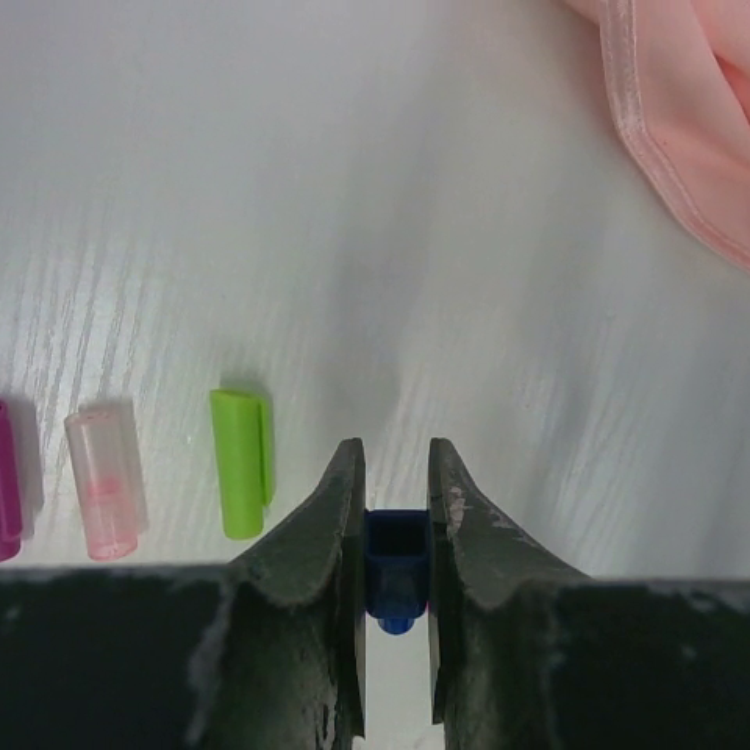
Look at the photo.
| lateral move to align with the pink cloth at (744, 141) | 0.094 metres right |
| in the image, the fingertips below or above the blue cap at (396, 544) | Above |
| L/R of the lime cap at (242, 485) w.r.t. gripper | Left |
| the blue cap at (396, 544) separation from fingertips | 0.036 metres |
